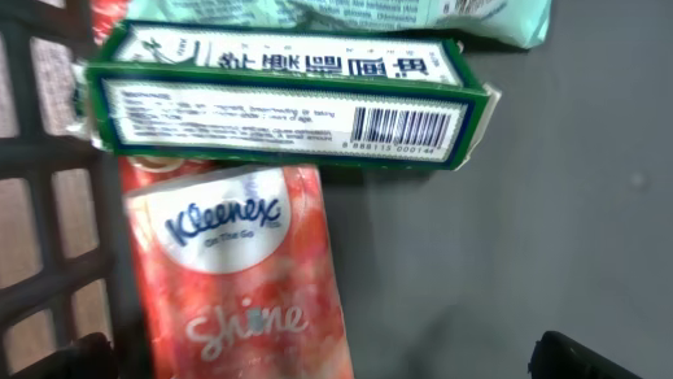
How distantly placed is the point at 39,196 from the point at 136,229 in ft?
0.082

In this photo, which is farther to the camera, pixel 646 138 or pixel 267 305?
pixel 646 138

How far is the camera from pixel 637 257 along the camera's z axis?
5.78 inches

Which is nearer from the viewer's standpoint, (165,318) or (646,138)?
(165,318)

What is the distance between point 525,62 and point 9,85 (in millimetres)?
145

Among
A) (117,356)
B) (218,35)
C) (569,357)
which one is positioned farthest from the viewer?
(117,356)

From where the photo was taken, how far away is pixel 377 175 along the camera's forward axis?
0.142m

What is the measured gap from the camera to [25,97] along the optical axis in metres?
0.102

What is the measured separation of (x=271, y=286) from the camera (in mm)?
116

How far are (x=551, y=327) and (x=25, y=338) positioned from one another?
16.4cm

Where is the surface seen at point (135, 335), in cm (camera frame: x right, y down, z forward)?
(-6.8, 4.9, 13.8)

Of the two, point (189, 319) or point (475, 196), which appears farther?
point (475, 196)

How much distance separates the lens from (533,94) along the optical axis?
0.139 metres

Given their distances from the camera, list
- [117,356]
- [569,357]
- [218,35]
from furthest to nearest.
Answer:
1. [117,356]
2. [218,35]
3. [569,357]

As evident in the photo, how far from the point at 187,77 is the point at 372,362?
0.116 m

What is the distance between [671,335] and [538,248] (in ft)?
0.196

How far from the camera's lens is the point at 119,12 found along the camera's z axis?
121mm

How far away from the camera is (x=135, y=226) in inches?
4.40

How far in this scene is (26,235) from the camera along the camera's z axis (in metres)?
0.102

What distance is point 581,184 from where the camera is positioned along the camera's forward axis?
14.4cm

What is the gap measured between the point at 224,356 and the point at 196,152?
0.057 m

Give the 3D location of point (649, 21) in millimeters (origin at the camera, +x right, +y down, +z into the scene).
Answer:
(98, -53, 135)

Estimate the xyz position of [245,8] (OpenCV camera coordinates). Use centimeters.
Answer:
(-2.4, -4.8, 11.4)
